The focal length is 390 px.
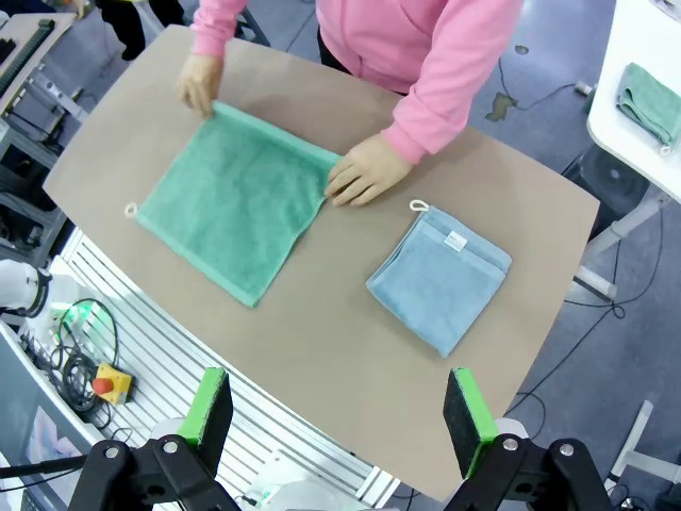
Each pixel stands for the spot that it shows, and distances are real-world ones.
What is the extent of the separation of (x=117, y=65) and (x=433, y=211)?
2.749 meters

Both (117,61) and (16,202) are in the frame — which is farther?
(117,61)

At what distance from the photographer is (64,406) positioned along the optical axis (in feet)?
2.378

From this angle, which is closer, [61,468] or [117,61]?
[61,468]

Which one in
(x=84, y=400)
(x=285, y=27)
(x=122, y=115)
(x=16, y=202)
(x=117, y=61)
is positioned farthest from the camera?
(x=117, y=61)

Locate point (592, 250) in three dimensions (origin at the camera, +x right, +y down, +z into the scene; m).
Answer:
(0.842, -0.046, 1.110)

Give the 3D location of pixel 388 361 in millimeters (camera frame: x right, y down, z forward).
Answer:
(73, 152, 589)

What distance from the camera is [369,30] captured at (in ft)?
1.979

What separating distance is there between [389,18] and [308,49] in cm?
159.6

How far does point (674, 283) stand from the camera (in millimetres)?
1309

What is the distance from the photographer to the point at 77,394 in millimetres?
781

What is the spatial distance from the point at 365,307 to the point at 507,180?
0.339 meters

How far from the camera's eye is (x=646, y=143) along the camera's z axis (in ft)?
2.039

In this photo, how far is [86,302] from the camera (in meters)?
0.842

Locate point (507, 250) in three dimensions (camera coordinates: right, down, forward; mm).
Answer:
(276, -23, 606)

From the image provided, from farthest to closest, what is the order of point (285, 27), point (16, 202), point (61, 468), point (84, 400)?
1. point (285, 27)
2. point (16, 202)
3. point (84, 400)
4. point (61, 468)

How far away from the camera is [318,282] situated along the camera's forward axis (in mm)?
637

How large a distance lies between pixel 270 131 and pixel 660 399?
1829 mm

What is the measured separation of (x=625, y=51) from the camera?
68.7cm

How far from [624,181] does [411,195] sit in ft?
3.119

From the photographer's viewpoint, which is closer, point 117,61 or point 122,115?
point 122,115

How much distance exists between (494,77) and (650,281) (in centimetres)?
125.7

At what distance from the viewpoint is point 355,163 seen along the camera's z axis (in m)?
0.598
